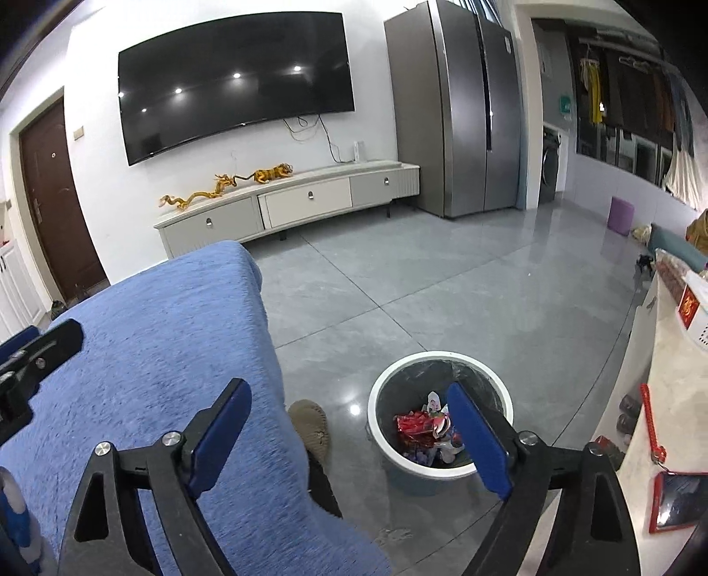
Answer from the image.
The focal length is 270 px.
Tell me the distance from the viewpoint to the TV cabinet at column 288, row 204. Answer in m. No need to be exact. about 1.54 m
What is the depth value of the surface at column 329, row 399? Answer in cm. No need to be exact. about 74 cm
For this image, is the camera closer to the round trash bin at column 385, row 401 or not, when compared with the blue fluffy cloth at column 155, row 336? no
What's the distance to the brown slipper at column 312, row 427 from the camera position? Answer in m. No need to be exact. about 0.60 m
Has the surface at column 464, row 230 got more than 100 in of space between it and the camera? no
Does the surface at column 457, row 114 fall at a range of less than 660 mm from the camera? no
